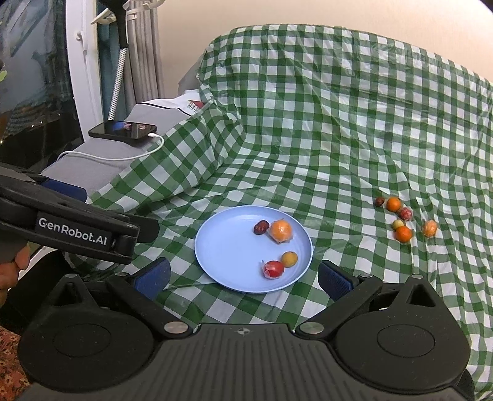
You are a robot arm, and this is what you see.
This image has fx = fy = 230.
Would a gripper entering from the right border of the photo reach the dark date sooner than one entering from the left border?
yes
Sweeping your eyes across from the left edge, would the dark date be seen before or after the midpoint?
after
